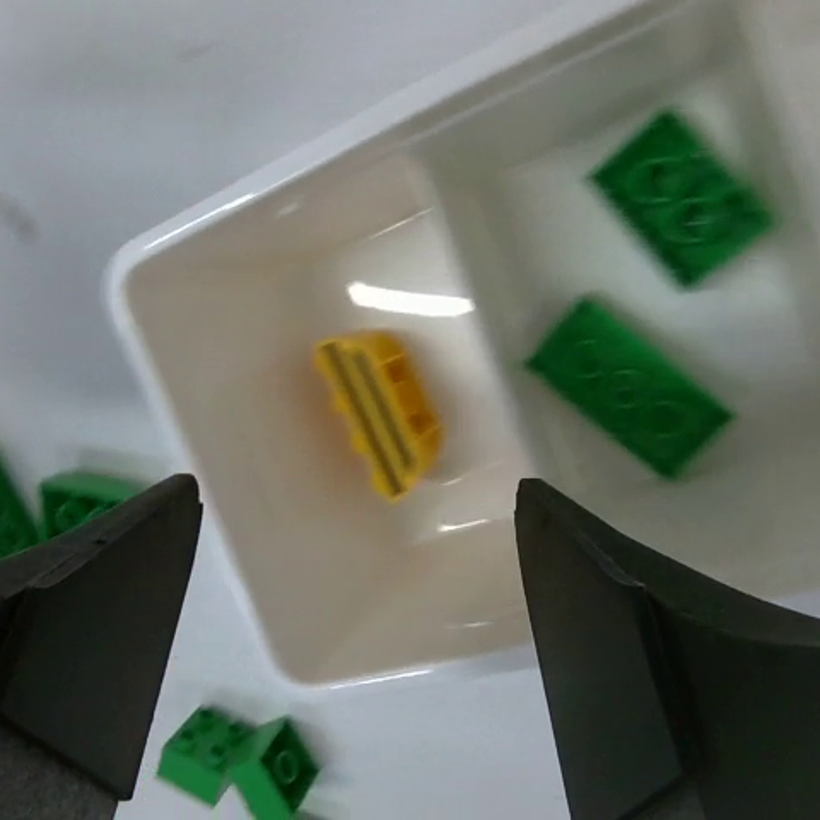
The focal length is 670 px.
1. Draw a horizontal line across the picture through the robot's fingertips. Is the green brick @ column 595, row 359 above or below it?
The green brick @ column 595, row 359 appears above the robot's fingertips in the picture.
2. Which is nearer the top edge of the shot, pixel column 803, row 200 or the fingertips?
Pixel column 803, row 200 is closer to the top edge than the fingertips.
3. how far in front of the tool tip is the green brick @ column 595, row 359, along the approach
Something like 0.079 metres.
